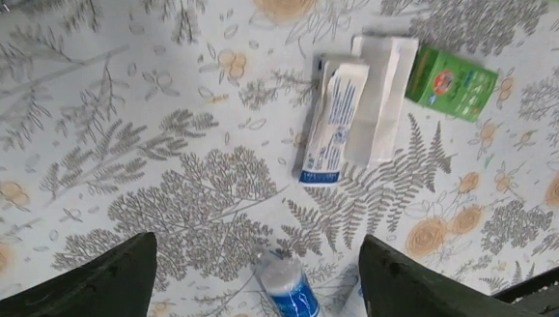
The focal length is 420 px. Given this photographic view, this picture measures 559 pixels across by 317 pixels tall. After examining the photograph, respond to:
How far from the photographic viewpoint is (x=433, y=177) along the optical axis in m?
0.331

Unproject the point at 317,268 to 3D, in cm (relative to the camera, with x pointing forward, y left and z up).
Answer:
(32.8, -3.0, -8.8)

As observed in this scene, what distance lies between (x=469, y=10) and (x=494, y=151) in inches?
4.70

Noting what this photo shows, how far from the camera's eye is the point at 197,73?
0.236 metres

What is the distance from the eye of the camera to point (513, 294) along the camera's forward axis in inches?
17.46

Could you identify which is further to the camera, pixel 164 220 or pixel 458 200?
pixel 458 200

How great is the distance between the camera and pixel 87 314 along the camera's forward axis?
8.7 centimetres

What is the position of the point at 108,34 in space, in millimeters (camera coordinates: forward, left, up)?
(212, 87, 63)

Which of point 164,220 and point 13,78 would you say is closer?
point 13,78

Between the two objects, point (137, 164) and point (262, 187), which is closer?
point (137, 164)

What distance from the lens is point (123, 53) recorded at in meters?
0.219

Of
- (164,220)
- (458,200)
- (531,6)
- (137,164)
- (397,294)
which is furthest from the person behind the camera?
(458,200)

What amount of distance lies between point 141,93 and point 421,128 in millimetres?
195

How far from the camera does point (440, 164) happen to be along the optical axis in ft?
1.075

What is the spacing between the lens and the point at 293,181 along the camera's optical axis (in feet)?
0.942

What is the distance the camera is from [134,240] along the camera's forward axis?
0.129 m

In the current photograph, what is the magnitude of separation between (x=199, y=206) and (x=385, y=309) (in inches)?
6.95

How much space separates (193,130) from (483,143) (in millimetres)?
227

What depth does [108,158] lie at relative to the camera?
23.7 centimetres

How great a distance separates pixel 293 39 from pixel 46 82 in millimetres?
136

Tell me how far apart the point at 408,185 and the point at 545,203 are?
165mm

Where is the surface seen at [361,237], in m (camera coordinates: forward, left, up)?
(0.331, -0.065, -0.063)

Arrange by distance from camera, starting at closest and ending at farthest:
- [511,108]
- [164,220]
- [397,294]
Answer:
[397,294]
[164,220]
[511,108]
